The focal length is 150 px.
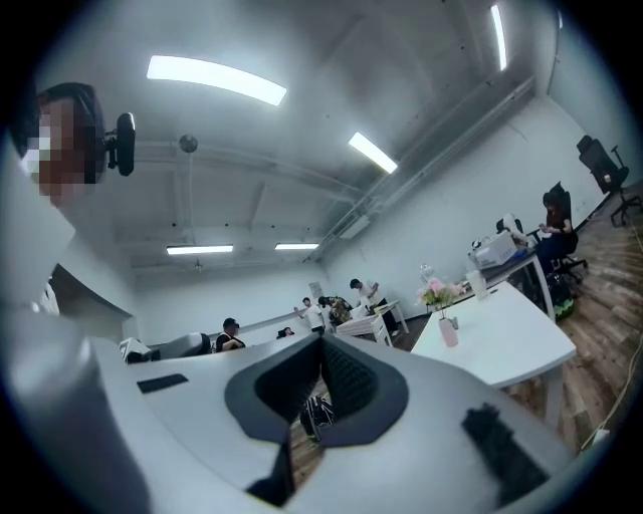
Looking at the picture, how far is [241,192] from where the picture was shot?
2.30 meters

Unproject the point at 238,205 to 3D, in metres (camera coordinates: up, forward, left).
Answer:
(0.959, 2.493, 1.552)

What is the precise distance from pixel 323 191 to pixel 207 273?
10.768 ft

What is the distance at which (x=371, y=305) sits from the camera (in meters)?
2.68

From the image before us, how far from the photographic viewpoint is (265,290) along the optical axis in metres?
3.87

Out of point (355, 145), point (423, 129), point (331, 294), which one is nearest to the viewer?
point (355, 145)

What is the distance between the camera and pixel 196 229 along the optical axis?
7.971 ft

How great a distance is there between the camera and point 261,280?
391.8cm

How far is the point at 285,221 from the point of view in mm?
3391

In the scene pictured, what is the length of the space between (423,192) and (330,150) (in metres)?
2.21

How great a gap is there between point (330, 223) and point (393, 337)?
10.611 feet

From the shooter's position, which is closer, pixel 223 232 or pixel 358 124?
pixel 358 124

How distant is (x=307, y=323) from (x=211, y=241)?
322.5cm

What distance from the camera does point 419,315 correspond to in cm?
307.0

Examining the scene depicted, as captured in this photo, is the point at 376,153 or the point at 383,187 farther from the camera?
the point at 383,187

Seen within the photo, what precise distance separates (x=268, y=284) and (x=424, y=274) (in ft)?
11.99

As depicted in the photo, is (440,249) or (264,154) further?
(440,249)

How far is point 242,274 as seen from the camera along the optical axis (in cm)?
368.2

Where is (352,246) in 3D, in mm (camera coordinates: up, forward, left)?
(335, 4502, -859)

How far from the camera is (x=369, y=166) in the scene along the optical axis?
294.7cm

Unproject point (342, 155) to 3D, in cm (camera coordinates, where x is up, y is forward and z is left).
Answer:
(190.8, 250.3, -34.5)

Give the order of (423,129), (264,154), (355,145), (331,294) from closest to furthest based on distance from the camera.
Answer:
1. (355,145)
2. (264,154)
3. (423,129)
4. (331,294)

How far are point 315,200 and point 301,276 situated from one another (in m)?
2.49
